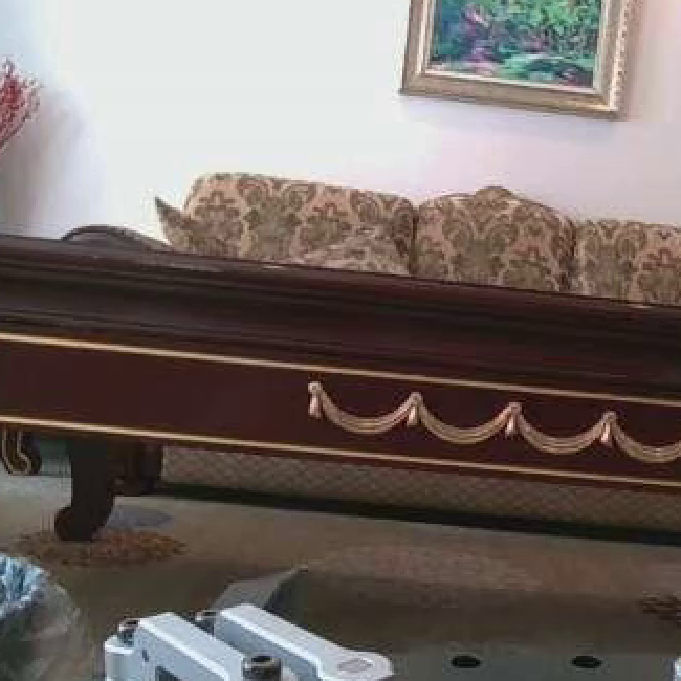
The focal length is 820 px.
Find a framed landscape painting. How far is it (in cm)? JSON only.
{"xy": [520, 3], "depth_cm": 291.3}
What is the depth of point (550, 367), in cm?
91.0
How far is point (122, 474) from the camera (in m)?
2.026
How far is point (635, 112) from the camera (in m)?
2.963
